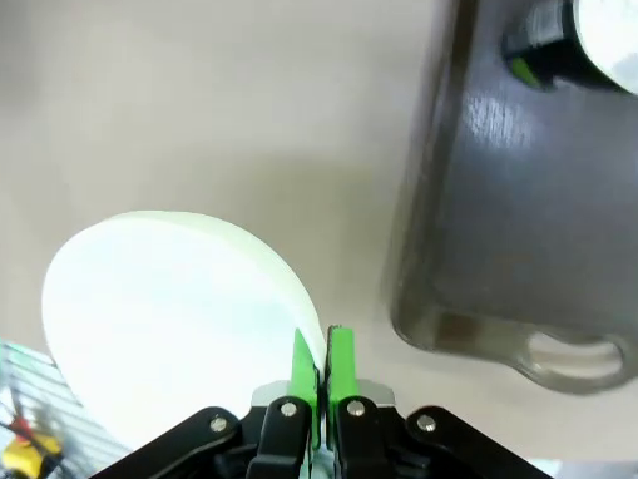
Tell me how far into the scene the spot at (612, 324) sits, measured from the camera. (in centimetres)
I'd say 28.2 cm.

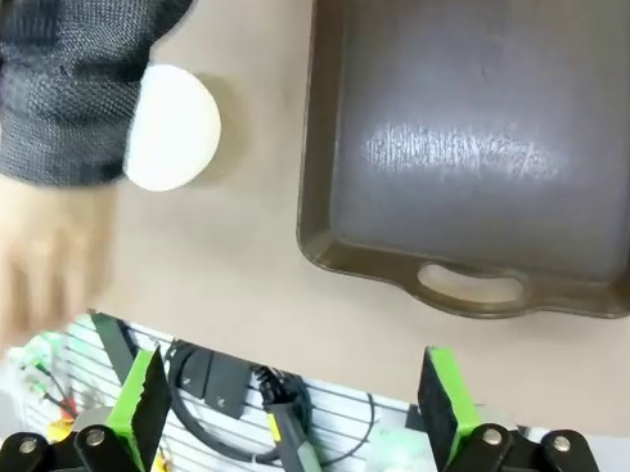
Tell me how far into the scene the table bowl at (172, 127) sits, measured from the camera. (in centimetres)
I'd say 38.6 cm.

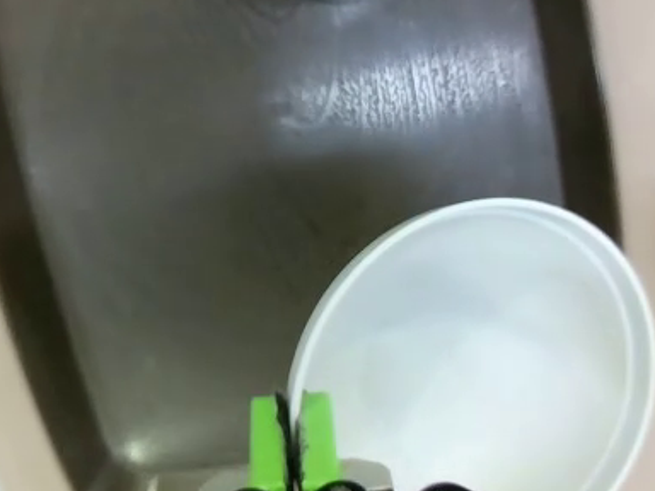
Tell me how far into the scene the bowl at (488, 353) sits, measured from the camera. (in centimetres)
I'd say 16.6 cm.

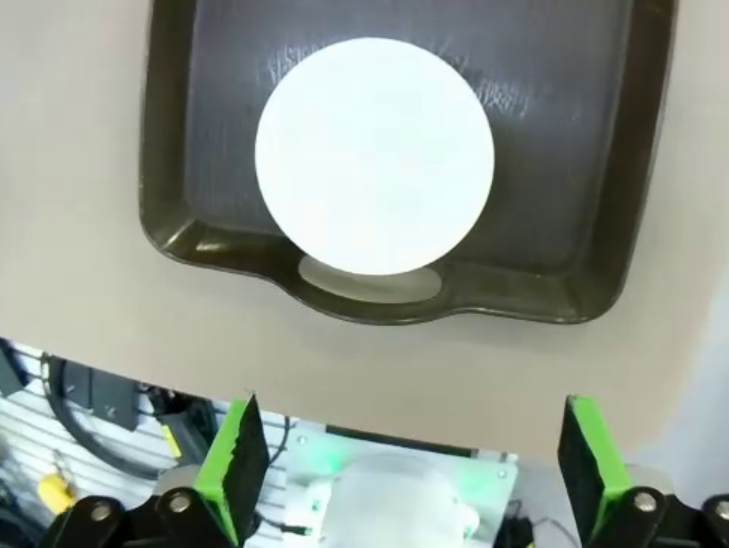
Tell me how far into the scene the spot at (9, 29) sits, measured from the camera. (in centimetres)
I'd say 31.4 cm.

